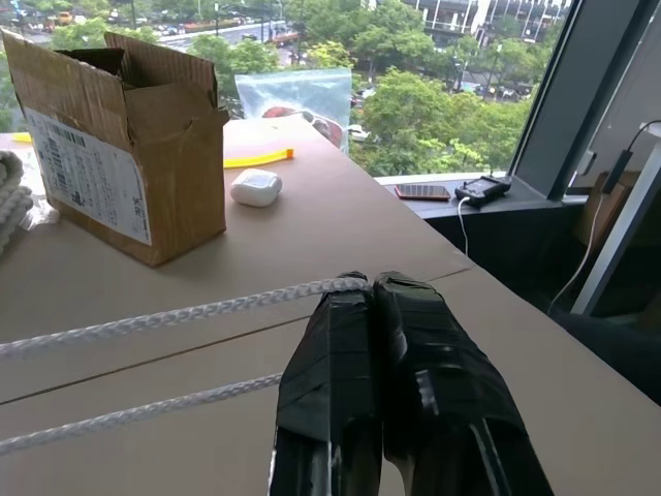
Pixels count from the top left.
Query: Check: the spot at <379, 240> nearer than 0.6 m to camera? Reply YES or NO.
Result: YES
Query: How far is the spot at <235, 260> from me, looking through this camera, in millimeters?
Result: 333 mm
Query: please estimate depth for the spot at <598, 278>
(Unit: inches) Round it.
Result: 42 in
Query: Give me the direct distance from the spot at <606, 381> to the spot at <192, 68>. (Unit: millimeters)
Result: 377 mm
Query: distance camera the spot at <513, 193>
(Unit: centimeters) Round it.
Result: 114 cm
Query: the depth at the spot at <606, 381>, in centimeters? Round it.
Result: 26 cm
